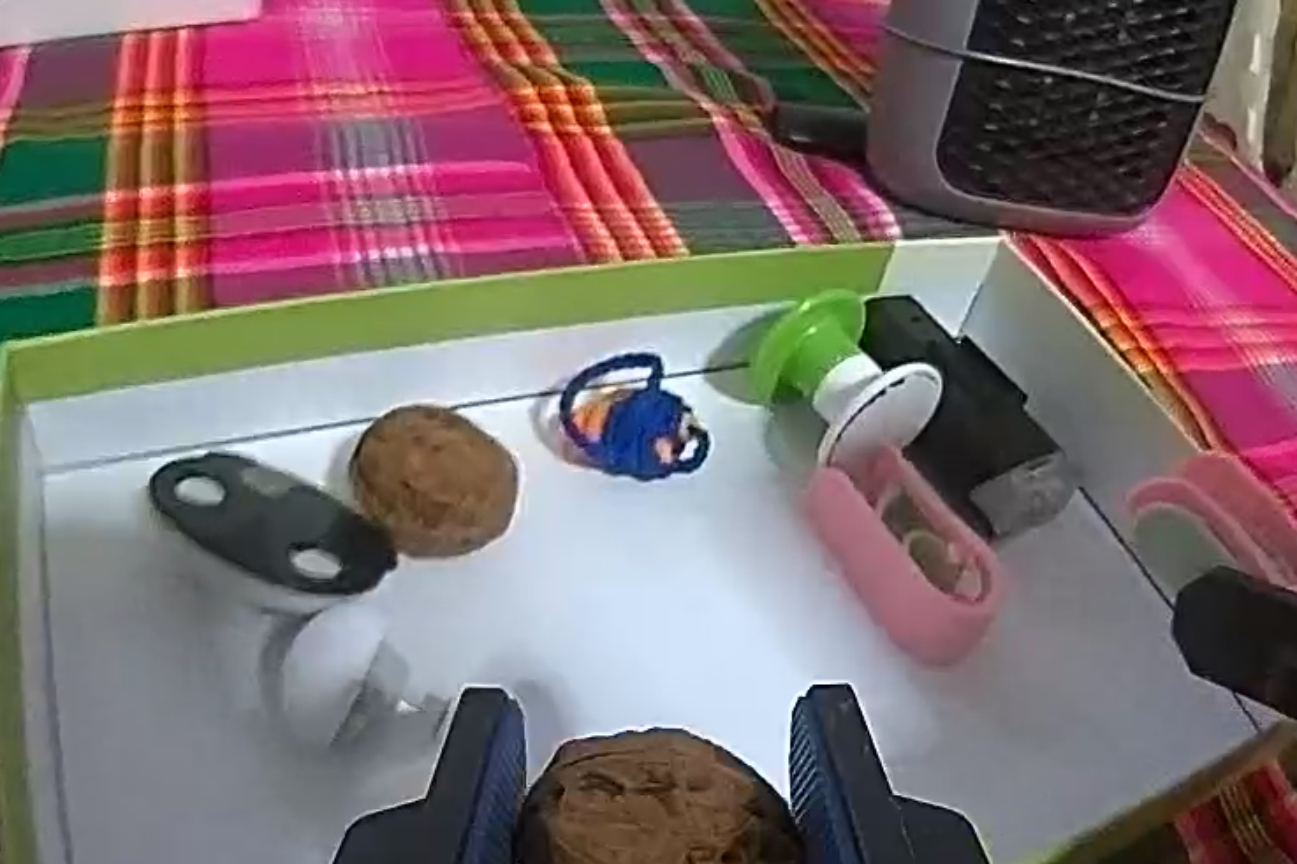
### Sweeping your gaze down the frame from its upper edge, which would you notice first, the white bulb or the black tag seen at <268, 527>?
the black tag

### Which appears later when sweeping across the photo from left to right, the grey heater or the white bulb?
the grey heater

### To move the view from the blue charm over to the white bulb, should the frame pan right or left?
left

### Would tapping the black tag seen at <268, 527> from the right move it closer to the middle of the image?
no

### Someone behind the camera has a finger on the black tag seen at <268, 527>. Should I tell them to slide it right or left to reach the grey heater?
right

